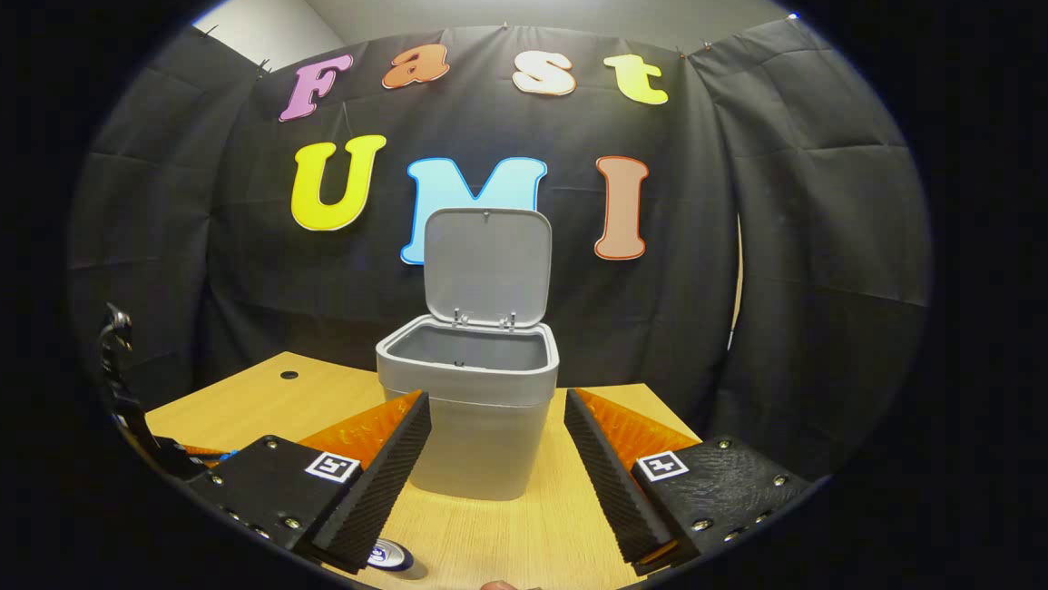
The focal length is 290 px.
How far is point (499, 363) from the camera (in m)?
0.465
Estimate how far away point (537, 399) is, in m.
0.251
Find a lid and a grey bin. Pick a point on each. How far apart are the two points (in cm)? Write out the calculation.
Lid: pixel (484, 243), depth: about 42.6 cm
Grey bin: pixel (477, 355), depth: about 46.5 cm
Difference across the image: about 20.6 cm
Depth difference = 46.5 - 42.6 = 3.9 cm
Distance = sqrt(difference across the image^2 + depth difference^2) = sqrt(20.6^2 + 3.9^2) = 21.0 cm
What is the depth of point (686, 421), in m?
0.691
